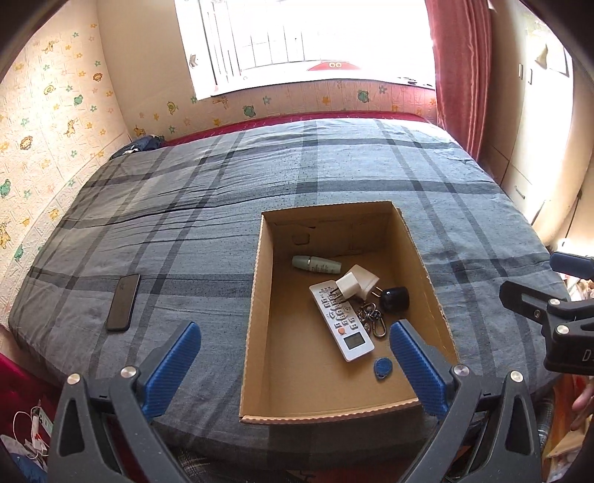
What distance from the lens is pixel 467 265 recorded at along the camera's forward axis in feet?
1.192

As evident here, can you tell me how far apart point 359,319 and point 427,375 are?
271mm

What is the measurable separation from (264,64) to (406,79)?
1.120 meters

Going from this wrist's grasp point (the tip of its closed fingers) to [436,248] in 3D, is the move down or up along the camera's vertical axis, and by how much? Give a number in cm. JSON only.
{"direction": "up", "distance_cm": 5.2}

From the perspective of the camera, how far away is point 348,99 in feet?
3.661

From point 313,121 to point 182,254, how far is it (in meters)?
0.808

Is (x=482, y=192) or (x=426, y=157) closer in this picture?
(x=482, y=192)

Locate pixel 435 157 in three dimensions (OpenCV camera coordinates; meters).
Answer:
(0.511, -0.357, 0.652)

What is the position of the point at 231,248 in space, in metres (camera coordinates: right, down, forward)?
(-0.134, -0.019, 0.484)

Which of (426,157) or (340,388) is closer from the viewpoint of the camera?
(340,388)

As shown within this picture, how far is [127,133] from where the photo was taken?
1.201m

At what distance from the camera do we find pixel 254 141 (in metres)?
0.847

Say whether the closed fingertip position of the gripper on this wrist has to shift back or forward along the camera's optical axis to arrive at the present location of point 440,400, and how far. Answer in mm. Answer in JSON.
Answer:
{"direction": "back", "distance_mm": 74}

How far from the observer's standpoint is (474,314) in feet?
0.976

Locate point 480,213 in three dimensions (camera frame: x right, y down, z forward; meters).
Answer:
(0.495, -0.115, 0.450)

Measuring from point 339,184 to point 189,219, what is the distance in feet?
1.380

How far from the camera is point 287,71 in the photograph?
4.693ft

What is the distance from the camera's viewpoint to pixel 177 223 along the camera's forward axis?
0.577 m

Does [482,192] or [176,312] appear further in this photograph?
[482,192]

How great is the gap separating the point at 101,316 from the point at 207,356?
12.59 inches

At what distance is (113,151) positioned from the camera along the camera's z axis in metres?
1.086

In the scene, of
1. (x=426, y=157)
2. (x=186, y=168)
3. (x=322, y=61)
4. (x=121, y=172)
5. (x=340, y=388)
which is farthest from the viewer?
(x=322, y=61)

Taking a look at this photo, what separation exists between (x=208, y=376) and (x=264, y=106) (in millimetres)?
1416

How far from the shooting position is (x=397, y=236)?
0.339 metres

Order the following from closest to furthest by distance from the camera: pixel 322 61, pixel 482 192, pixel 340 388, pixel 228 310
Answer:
pixel 340 388 → pixel 228 310 → pixel 482 192 → pixel 322 61

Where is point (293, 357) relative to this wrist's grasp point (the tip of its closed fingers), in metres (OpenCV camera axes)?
(0.001, 0.113, 0.182)

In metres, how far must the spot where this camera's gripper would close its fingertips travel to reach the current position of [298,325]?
0.227
